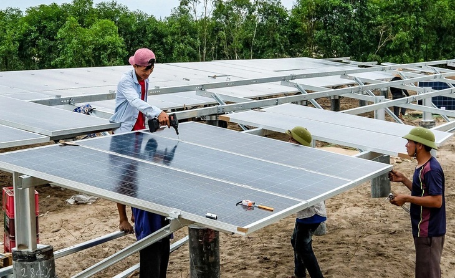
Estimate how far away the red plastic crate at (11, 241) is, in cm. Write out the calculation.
Opposite edges: (3, 241), (39, 243)
Physical span ≈ 38.9 cm
Span in pixels = √((39 − 3)² + (243 − 241)²) = 36 px
Focal length ≈ 620 px
Depth = focal length × physical span ÷ span in pixels = 620 × 38.9 ÷ 36 = 669.9 cm
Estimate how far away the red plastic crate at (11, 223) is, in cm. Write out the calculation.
Opposite edges: (3, 225), (38, 224)
Physical span ≈ 36.0 cm
Span in pixels = √((38 − 3)² + (225 − 224)²) = 35 px
Depth = focal length × physical span ÷ span in pixels = 620 × 36.0 ÷ 35 = 637.7 cm
